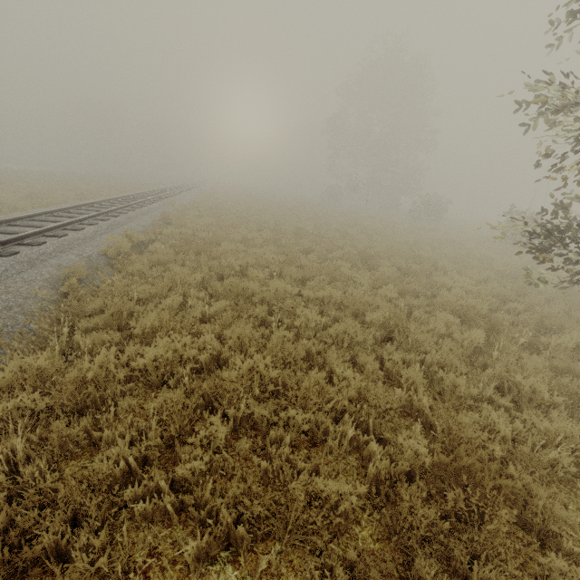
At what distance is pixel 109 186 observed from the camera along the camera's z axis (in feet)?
92.5

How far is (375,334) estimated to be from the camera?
6.16 m

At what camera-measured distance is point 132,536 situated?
2.56m

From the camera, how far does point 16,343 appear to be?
4.45 m

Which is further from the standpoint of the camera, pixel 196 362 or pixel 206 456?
pixel 196 362

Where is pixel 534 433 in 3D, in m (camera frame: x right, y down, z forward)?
(3.32, 1.95, 3.95)

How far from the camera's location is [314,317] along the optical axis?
231 inches

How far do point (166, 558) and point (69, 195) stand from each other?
22.9 m

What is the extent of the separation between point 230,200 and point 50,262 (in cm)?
2180

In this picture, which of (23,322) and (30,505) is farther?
(23,322)

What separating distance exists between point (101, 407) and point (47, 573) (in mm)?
1688

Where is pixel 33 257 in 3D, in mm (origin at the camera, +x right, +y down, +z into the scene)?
(-6146, -770, 6938)

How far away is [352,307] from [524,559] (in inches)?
175

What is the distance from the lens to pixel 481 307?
742 cm

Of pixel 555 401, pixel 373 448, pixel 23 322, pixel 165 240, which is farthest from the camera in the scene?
pixel 165 240

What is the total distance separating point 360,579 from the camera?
7.62ft

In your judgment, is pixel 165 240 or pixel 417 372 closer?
pixel 417 372

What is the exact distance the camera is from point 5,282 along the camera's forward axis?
5.76 m

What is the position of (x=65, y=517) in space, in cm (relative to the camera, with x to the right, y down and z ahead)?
(-185, 188, 240)

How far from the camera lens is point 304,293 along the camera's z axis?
7.38 metres

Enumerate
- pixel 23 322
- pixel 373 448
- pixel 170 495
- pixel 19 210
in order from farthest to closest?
pixel 19 210 → pixel 23 322 → pixel 373 448 → pixel 170 495

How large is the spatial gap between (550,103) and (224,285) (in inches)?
292
